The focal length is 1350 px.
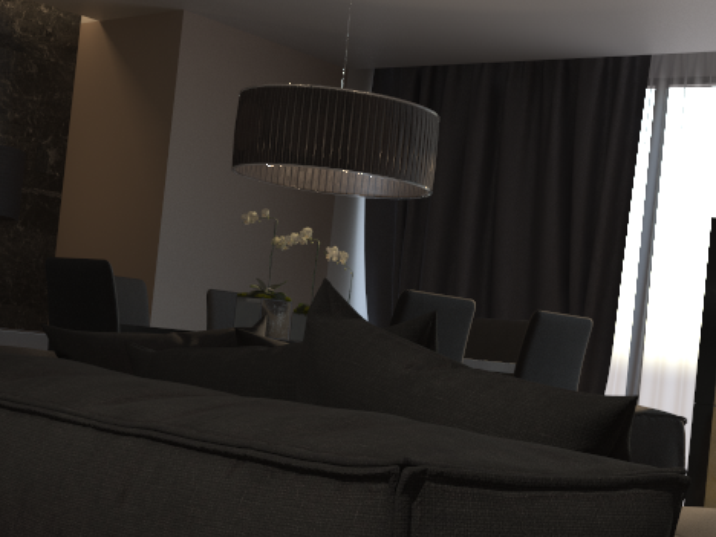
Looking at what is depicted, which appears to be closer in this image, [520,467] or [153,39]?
[520,467]

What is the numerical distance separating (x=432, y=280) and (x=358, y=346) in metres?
6.78

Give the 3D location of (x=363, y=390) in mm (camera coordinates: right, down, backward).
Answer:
(6, 125, -1379)

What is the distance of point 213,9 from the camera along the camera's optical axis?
7.52 m

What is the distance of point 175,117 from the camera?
7583 mm

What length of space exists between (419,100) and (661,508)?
300 inches

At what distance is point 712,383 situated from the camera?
400cm

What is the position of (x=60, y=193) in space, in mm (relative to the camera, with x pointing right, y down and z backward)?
(-1704, -428, -8229)

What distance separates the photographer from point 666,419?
3655 millimetres

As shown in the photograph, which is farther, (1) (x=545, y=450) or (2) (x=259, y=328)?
(2) (x=259, y=328)

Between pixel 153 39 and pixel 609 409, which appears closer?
pixel 609 409

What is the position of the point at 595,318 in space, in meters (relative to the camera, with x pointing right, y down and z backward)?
(1.35, 0.28, -7.55)

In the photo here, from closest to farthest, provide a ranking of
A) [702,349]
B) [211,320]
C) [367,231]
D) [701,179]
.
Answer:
[702,349] → [211,320] → [701,179] → [367,231]

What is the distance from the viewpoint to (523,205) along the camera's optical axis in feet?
26.1

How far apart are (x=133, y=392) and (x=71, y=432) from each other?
0.10 m

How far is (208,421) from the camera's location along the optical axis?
3.64 ft

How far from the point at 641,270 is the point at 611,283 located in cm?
20

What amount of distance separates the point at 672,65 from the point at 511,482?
7103 millimetres

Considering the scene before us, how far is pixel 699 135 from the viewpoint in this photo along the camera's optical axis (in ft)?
24.5

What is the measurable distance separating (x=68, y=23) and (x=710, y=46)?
3750 mm

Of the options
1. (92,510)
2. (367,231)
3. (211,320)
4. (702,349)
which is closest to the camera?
(92,510)

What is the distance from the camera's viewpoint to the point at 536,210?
790cm

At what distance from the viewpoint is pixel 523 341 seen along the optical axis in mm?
4924
